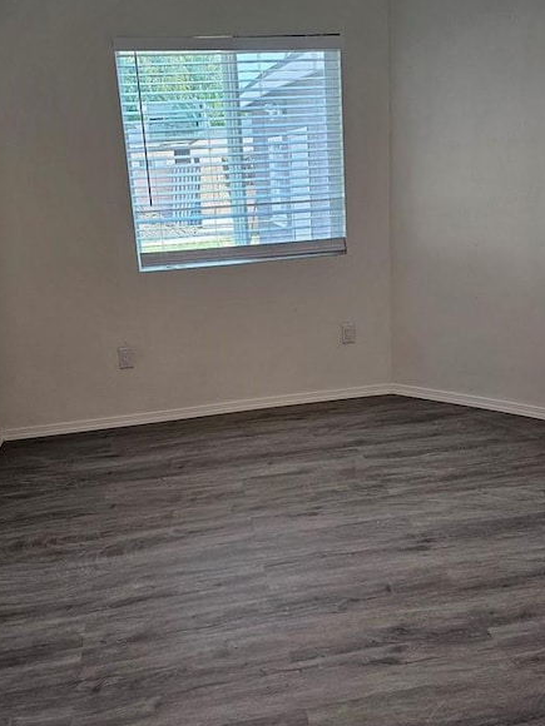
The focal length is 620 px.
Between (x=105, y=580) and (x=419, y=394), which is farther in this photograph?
(x=419, y=394)

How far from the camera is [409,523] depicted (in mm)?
2495

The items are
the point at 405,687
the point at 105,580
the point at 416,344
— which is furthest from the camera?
the point at 416,344

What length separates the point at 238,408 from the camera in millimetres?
3683

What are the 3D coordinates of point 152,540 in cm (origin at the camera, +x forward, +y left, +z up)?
(250, 48, -70)

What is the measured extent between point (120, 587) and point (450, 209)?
2.47 metres

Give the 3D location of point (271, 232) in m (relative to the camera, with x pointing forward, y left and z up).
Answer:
(3.44, 0.01, 0.74)

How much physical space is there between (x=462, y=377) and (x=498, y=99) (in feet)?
4.92

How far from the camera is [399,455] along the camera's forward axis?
3.06 meters

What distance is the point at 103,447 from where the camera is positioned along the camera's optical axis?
10.9ft

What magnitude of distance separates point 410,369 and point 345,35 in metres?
1.92

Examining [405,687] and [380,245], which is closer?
[405,687]

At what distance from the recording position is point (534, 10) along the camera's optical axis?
2834mm

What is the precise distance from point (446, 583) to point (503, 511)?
0.54 m

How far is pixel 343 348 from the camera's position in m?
3.71

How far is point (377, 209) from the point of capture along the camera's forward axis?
11.4 ft

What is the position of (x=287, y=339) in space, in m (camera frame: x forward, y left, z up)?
(3.62, -0.09, 0.14)

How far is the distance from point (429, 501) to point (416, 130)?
6.40 ft

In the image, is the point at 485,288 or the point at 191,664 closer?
the point at 191,664

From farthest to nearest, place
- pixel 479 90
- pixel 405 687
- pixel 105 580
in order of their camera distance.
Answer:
pixel 479 90, pixel 105 580, pixel 405 687

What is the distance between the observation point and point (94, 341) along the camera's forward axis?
3.40 metres

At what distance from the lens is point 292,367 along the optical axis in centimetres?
368

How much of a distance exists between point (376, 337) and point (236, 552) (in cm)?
177
